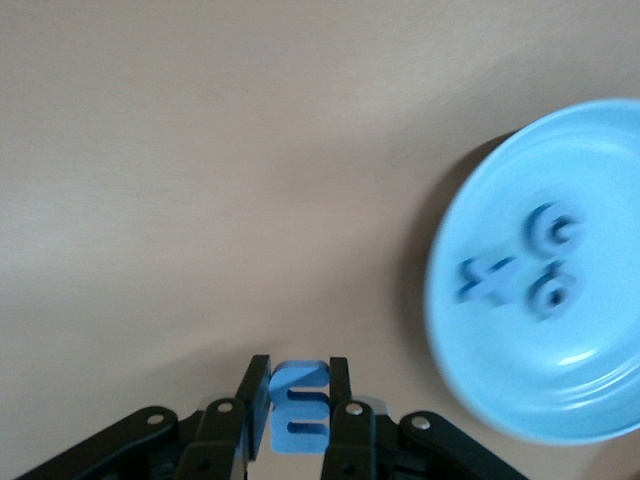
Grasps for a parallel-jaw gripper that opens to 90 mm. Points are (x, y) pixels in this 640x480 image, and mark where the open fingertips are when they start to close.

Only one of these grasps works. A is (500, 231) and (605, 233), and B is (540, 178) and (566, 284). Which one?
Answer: A

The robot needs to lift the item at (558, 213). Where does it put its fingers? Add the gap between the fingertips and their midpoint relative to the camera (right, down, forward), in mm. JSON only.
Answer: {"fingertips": [[518, 223], [587, 234]], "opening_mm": 46, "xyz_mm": [138, -9, 229]}

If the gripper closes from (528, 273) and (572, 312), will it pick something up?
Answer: Yes

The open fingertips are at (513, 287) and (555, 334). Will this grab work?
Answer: No

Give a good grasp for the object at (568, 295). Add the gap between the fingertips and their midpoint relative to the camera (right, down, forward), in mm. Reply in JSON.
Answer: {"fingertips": [[517, 268], [587, 317]], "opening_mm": 60, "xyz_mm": [141, 30, 236]}

